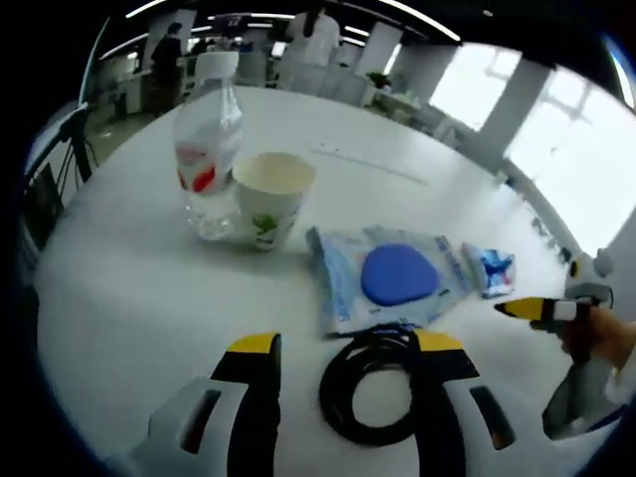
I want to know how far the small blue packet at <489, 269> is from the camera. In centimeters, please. 29.0 centimeters
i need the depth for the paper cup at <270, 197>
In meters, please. 0.151 meters
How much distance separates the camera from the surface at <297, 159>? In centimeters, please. 19.1 centimeters
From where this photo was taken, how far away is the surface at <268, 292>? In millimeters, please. 183 millimeters
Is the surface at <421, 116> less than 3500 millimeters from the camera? Yes
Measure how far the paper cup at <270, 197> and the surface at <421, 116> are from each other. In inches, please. 127.8 inches
